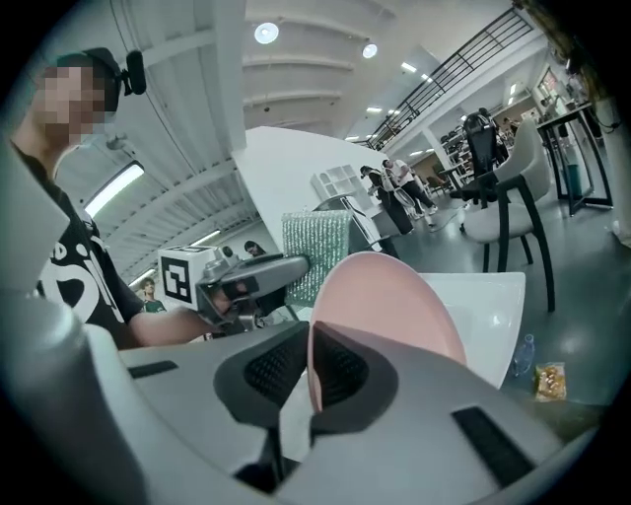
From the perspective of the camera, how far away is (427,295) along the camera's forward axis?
15.5 centimetres

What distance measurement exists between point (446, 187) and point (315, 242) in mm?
5817

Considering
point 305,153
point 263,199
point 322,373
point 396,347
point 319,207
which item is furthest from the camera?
point 305,153

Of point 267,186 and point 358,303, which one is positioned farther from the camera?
point 267,186

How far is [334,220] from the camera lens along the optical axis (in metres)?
0.157

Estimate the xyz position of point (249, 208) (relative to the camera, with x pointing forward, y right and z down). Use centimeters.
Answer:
(394.5, -180.5, -112.5)

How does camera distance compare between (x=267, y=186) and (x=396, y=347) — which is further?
(x=267, y=186)

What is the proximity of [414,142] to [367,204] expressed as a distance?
378.4 cm

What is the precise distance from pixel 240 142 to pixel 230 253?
2.127m

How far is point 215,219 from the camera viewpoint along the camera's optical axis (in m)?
3.464

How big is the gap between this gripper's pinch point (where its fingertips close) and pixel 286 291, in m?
0.089

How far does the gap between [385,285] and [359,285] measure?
3.6 cm

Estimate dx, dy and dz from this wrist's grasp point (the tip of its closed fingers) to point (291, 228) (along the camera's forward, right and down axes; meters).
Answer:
(0.069, -0.020, -0.077)

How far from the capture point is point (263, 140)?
2595 millimetres

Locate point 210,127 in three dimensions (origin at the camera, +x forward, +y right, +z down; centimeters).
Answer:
(129.1, -126.0, -147.4)

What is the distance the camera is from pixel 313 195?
266.1 cm

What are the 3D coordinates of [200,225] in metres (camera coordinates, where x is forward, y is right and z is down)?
(3.277, -2.919, -0.592)

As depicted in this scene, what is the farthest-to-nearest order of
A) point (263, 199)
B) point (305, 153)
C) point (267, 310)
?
point (305, 153), point (263, 199), point (267, 310)

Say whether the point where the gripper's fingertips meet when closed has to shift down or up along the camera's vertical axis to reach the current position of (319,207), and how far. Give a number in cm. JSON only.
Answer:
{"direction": "up", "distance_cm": 47.1}

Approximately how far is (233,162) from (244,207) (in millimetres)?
1908

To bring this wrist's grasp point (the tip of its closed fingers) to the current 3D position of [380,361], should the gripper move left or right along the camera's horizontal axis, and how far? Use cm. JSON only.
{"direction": "right", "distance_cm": 3.9}

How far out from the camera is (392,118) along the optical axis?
12.956 feet

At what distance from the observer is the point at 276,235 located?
1.808 meters

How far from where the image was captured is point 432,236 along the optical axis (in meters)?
1.888

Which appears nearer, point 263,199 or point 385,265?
point 385,265

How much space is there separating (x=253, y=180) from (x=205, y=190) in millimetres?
1445

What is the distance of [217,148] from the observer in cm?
167.7
